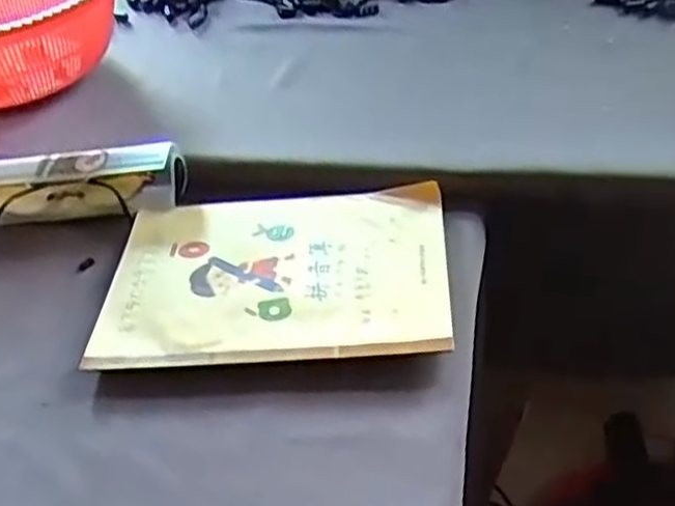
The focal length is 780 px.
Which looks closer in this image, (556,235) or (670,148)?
(556,235)

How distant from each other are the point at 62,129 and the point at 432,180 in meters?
0.33

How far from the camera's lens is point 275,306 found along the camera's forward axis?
46.5 cm

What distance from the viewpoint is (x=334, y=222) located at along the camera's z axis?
1.693 feet

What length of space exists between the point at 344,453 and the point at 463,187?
0.22 metres

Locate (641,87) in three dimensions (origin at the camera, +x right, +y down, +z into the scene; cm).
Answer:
(28.2, -15.3, 71.0)

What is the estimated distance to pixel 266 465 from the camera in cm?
39.3

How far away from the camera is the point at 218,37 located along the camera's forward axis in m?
0.77

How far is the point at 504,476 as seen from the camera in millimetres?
745

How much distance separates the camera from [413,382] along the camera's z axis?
419 millimetres

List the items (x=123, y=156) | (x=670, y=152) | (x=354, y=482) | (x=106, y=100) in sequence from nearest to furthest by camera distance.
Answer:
(x=354, y=482) < (x=123, y=156) < (x=106, y=100) < (x=670, y=152)

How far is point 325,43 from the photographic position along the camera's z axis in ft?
2.37

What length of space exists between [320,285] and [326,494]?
138 millimetres

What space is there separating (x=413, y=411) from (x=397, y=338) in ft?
0.15

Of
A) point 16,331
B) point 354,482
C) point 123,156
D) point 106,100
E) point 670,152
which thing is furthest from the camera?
point 670,152

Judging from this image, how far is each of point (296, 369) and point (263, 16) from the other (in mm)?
465

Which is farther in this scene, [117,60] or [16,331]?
[117,60]

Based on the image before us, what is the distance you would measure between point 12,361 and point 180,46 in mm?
399

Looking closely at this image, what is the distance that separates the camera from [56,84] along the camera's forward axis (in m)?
0.70

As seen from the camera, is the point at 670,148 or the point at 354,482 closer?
the point at 354,482

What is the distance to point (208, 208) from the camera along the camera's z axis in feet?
1.77

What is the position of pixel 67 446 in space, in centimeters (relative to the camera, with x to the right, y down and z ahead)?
(-14.2, 10.2, 41.6)

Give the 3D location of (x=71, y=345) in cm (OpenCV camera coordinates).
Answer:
(-15.8, 5.5, 46.8)
